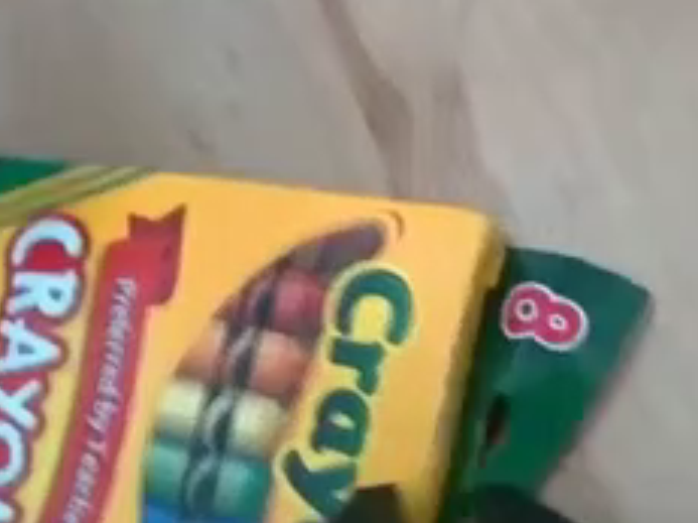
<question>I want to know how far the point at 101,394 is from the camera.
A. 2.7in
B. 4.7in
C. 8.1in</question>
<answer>B.</answer>
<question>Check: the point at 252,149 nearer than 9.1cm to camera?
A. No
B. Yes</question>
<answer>A.</answer>
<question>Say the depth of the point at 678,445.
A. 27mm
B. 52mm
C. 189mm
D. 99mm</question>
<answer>D.</answer>
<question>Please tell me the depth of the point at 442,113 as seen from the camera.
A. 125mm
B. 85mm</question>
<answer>A.</answer>
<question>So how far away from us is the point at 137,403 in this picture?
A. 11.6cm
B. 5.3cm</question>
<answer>A.</answer>
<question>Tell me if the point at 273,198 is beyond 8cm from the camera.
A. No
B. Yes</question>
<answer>B.</answer>
